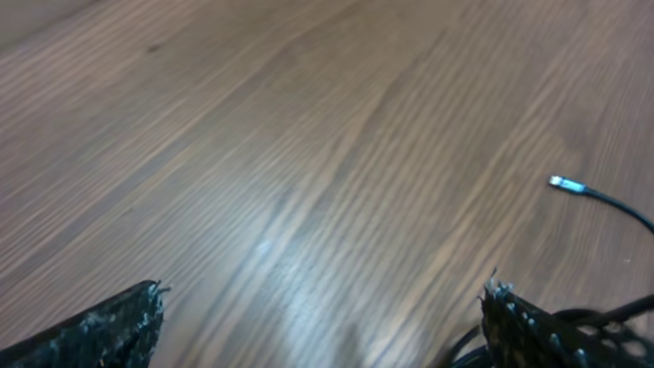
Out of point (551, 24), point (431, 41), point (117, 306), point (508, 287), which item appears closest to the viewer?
point (117, 306)

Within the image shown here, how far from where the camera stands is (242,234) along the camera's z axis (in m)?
0.24

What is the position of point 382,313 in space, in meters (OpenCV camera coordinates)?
(0.039, 0.091, 0.235)

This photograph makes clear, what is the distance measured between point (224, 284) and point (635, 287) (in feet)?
1.09

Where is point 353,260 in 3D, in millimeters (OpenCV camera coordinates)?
(19, 56, 247)

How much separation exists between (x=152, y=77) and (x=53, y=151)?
0.10 metres

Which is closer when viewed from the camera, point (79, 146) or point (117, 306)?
point (117, 306)

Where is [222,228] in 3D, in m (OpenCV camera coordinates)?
(-0.077, 0.032, 0.241)

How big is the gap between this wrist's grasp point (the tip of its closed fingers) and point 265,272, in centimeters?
14.7

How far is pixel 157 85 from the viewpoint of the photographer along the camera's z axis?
28.1 centimetres

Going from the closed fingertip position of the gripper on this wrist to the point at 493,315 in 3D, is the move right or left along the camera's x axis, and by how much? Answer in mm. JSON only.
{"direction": "right", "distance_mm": 47}

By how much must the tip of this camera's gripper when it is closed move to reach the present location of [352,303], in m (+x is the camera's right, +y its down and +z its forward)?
(0.018, 0.050, 0.139)

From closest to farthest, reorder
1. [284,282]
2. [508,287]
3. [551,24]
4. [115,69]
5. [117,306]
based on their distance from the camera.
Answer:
[117,306] → [284,282] → [508,287] → [115,69] → [551,24]

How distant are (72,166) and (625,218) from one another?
1.541 feet

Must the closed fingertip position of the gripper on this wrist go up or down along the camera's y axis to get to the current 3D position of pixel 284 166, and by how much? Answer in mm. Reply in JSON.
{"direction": "up", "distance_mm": 49}

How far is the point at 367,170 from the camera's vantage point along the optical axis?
0.919ft

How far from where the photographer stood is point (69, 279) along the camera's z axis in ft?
0.70

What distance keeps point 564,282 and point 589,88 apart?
0.772 ft

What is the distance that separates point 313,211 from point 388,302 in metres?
0.09

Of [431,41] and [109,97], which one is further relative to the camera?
[431,41]

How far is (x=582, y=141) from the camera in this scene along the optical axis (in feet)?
1.09

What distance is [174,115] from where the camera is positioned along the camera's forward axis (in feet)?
0.89

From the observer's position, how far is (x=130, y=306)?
0.262 feet

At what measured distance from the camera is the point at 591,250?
11.17 inches

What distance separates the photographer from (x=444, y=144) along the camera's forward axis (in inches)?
11.94

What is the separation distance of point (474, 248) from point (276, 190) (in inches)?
6.51

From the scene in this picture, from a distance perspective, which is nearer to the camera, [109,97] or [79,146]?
[79,146]
